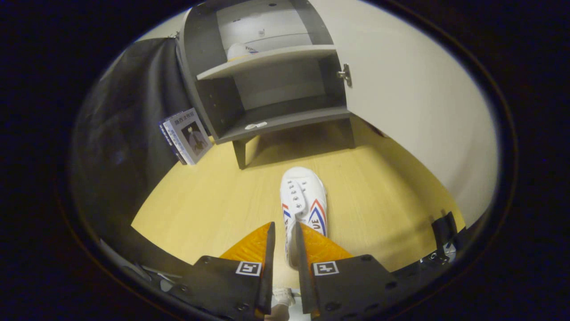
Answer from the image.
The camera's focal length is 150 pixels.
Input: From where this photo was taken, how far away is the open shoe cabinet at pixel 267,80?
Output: 48.6 centimetres.
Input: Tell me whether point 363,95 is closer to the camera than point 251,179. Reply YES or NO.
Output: YES.
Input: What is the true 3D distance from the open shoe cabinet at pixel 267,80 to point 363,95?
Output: 42.1 centimetres.
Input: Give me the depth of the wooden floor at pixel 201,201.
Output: 34.9 centimetres.
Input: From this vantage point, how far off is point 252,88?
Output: 50.7 centimetres.
